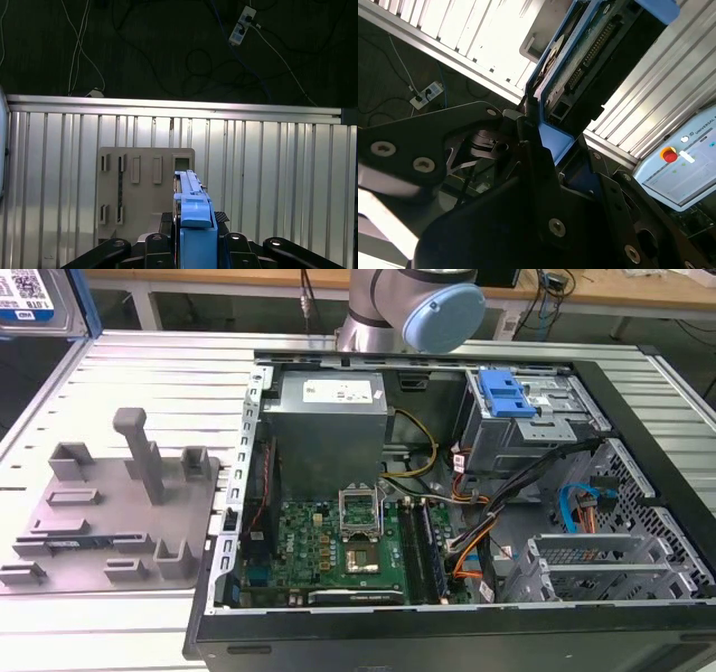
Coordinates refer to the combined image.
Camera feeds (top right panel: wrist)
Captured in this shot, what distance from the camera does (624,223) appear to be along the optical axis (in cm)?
7.9

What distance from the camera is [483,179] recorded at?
1.70 m

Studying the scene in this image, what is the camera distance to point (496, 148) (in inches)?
4.28

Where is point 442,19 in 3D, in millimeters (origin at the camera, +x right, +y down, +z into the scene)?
(-178, -218, 421)

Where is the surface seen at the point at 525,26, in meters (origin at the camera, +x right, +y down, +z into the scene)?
(-0.020, -0.207, 0.426)

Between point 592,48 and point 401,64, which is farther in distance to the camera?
point 401,64

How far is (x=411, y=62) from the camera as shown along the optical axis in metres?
1.27

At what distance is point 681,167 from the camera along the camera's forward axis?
559 millimetres

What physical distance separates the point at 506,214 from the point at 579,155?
0.07m

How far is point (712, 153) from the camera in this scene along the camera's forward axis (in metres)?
0.53

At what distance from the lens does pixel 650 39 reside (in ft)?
0.30

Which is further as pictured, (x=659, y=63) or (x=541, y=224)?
(x=659, y=63)

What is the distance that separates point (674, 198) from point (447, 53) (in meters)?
0.69

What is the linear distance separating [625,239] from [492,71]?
1.488 feet

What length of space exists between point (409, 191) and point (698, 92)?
0.59 metres

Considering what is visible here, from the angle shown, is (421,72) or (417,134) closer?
(417,134)

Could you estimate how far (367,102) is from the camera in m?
1.40
